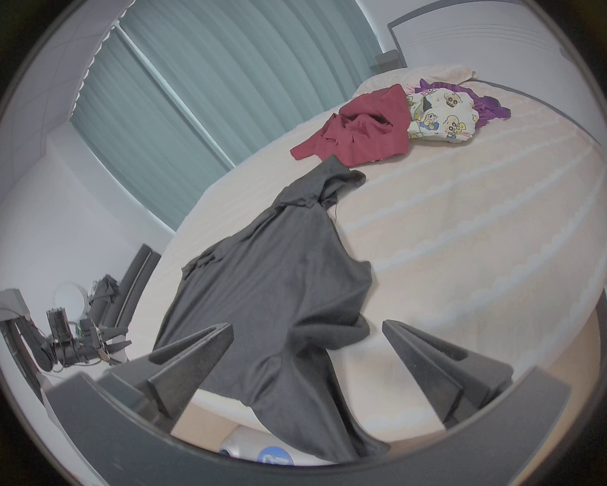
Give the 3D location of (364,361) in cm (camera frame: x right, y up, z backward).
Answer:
(5.5, -10.7, -12.2)

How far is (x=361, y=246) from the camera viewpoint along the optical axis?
0.661ft

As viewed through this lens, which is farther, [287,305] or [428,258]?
[287,305]

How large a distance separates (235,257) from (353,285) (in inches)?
10.15

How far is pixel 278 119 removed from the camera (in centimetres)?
127.2

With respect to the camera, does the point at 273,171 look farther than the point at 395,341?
Yes

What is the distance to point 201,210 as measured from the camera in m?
0.917

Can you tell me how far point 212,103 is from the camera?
42.88 inches

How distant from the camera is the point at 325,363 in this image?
0.431 ft

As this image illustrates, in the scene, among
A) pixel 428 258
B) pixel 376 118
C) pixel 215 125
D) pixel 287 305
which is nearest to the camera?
pixel 428 258

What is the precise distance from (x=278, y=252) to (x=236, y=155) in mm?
1677

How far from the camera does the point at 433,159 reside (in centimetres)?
21.8

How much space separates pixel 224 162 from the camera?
5.046ft

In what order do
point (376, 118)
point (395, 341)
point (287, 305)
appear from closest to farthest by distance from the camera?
point (395, 341), point (287, 305), point (376, 118)

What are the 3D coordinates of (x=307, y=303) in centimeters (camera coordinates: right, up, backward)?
(0.5, -6.8, -17.8)

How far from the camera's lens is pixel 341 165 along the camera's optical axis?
303 millimetres

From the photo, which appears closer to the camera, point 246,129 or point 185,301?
point 185,301

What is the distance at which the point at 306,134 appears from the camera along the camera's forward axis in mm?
724

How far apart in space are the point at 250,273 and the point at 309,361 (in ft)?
0.595

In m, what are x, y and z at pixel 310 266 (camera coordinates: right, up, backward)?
(0.010, -0.031, -0.210)

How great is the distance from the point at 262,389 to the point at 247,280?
167 millimetres

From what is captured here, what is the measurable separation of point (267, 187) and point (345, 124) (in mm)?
292

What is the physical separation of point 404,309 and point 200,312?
0.344 metres
